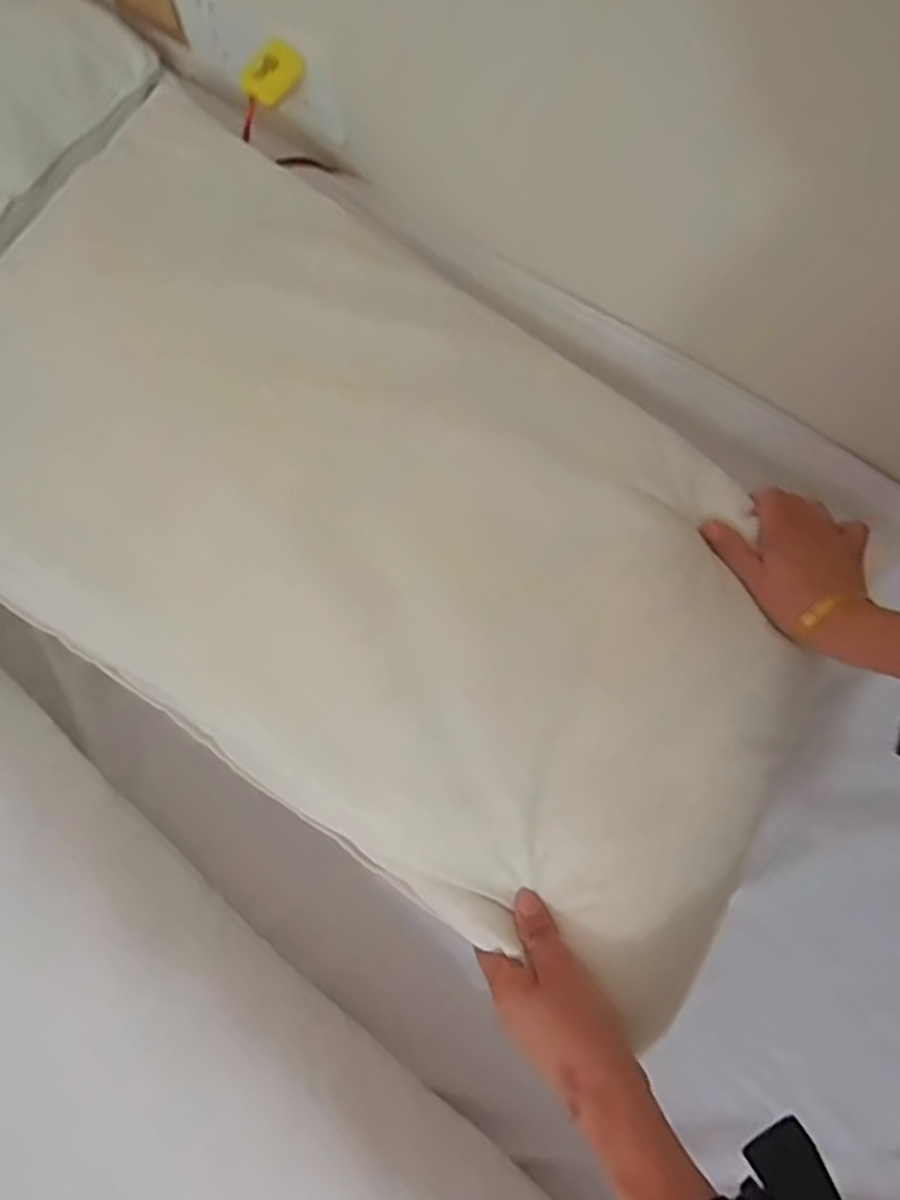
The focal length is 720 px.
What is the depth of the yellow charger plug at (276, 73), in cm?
57.0
